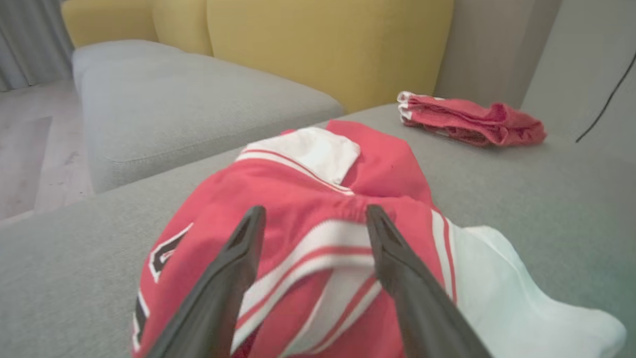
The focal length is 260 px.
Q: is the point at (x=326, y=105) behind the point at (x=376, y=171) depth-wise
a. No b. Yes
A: b. Yes
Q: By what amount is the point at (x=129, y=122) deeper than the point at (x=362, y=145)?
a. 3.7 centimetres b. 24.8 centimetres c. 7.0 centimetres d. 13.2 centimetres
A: b. 24.8 centimetres
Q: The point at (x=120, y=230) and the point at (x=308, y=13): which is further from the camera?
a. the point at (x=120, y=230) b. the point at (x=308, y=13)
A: b. the point at (x=308, y=13)
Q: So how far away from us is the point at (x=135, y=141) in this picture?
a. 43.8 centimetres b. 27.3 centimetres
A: a. 43.8 centimetres
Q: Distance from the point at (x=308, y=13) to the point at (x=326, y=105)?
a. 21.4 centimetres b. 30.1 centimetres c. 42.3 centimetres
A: b. 30.1 centimetres
